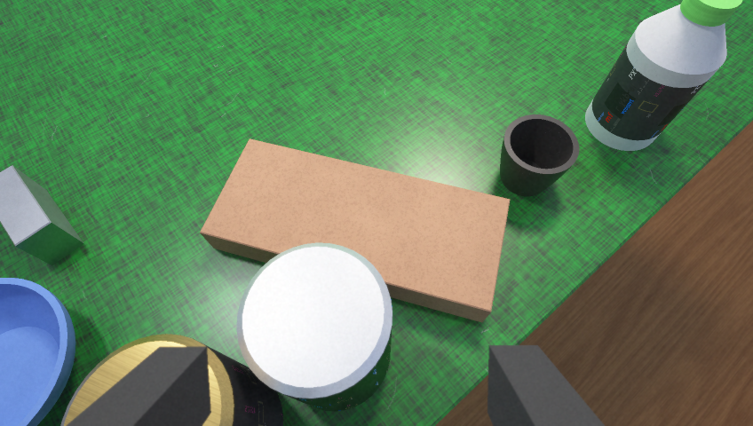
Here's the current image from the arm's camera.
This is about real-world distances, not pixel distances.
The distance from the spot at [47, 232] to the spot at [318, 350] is 0.25m.
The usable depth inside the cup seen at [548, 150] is 0.04m.
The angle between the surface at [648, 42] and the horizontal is 55°.
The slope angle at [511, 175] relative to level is 80°.
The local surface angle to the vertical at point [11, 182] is 90°.
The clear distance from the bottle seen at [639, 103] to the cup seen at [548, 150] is 0.05m.
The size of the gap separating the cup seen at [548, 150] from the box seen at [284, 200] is 0.02m.
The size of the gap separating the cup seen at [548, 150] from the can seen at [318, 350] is 0.14m.
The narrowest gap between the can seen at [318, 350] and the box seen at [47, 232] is 0.18m.
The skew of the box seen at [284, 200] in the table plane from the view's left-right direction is 16°.
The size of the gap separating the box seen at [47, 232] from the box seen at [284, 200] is 0.10m.
